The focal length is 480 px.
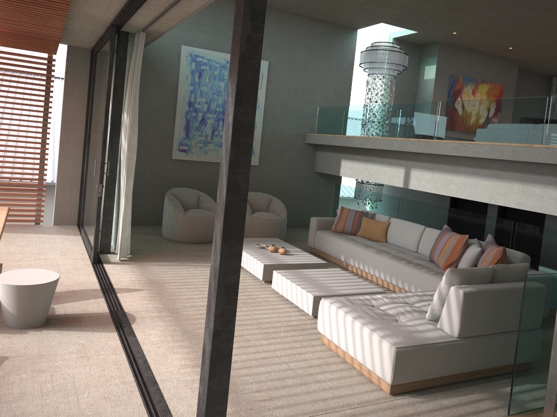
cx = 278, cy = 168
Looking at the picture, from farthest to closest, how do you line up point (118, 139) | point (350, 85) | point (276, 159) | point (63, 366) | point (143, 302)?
point (350, 85) > point (276, 159) > point (118, 139) > point (143, 302) > point (63, 366)

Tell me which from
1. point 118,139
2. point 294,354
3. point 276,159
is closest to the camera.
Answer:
point 294,354

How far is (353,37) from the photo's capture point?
10.2 m

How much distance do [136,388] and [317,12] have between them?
305 inches

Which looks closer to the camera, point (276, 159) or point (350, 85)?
point (276, 159)

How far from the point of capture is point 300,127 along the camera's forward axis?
987 centimetres

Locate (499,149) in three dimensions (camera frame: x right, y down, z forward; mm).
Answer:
(2649, -230, 5760)

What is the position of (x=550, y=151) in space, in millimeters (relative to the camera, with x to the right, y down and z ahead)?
(2934, -178, 5191)

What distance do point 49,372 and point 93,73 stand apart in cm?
523

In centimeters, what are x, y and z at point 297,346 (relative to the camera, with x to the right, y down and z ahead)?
(16, 151, 406)

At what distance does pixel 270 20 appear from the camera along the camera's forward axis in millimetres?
9357

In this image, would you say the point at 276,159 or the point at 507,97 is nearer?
the point at 276,159

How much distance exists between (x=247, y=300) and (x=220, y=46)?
17.6ft

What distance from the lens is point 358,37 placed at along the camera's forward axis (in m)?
10.5

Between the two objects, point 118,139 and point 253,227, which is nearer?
point 118,139

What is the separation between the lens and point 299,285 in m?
5.00

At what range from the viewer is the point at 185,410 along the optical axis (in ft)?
9.69

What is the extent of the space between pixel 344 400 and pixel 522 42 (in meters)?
9.13

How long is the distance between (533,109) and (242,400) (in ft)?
15.2

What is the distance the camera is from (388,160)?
7.99m

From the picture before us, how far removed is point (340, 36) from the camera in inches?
398

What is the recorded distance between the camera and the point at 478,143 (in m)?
6.03

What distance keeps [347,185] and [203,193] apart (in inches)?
124
